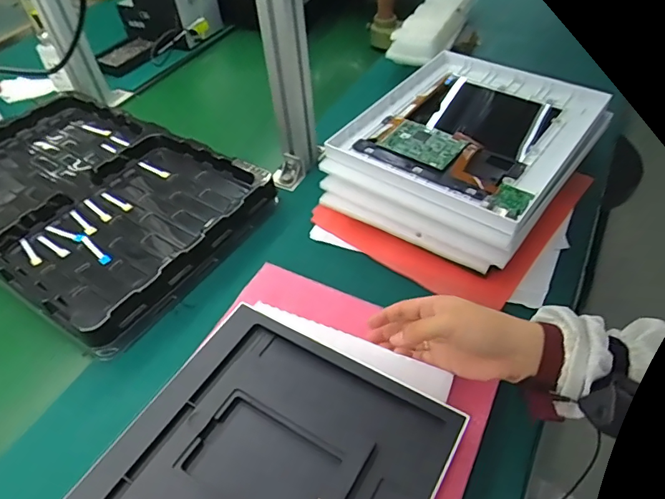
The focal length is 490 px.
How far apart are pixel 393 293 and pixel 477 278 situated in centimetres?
10.1

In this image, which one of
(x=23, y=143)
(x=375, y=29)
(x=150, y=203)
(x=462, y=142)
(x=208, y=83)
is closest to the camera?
(x=462, y=142)

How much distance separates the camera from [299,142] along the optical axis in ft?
2.315

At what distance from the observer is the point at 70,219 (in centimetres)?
65.1

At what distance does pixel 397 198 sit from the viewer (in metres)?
0.562

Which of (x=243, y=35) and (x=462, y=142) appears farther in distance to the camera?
(x=243, y=35)

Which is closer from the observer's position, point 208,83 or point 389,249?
point 389,249

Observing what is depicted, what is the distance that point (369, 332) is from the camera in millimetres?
487

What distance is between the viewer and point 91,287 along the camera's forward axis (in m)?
0.571

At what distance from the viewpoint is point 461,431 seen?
1.336ft

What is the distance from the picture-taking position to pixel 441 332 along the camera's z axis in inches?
16.36

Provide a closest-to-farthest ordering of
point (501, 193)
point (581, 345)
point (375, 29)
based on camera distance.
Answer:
1. point (581, 345)
2. point (501, 193)
3. point (375, 29)

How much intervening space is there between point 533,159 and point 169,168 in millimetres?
500

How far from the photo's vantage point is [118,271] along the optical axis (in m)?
0.587

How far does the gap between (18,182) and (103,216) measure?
7.21 inches

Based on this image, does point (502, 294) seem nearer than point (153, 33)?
Yes

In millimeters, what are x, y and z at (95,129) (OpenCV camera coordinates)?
(-389, -197, 799)

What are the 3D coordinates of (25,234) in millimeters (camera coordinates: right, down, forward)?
(-400, -20, 635)

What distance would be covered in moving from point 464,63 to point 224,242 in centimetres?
45.3

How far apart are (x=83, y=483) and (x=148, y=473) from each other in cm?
5.4

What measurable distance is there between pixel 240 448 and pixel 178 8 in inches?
35.64

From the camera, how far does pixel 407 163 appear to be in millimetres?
586

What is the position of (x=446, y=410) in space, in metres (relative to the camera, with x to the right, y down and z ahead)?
(0.097, 0.138, 0.417)
